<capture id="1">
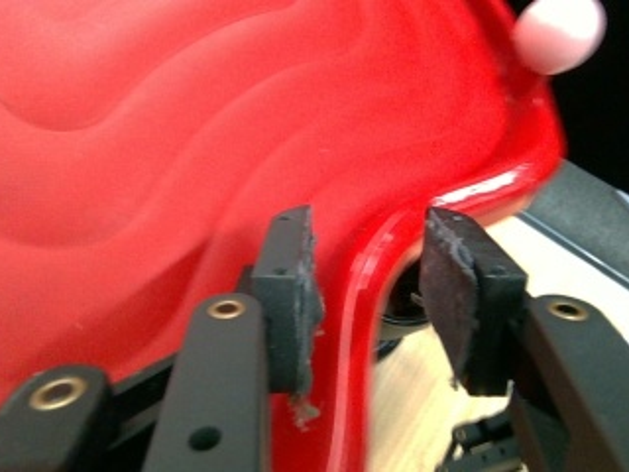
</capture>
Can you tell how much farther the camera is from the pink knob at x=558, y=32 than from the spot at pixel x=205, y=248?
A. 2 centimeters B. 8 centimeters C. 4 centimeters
C
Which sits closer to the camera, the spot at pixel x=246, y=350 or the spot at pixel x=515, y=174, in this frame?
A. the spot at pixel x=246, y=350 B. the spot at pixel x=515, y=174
A
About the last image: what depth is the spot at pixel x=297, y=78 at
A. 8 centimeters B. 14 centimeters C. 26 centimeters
B
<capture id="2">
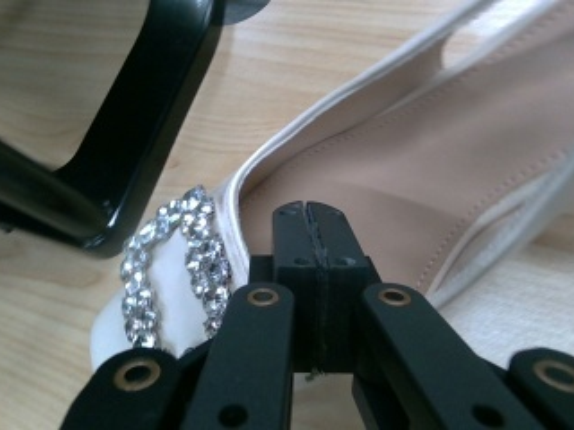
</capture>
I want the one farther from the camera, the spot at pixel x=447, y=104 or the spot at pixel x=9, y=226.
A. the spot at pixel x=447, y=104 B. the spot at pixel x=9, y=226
B
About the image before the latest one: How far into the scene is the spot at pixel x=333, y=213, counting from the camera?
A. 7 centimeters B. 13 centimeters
B
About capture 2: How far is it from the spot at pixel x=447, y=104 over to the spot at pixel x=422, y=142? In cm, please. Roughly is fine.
2 centimeters.
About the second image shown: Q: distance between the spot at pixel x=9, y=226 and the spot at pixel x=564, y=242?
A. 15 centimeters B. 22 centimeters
B
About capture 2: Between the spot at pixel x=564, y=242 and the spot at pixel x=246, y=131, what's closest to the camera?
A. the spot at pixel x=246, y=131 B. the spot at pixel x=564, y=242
B
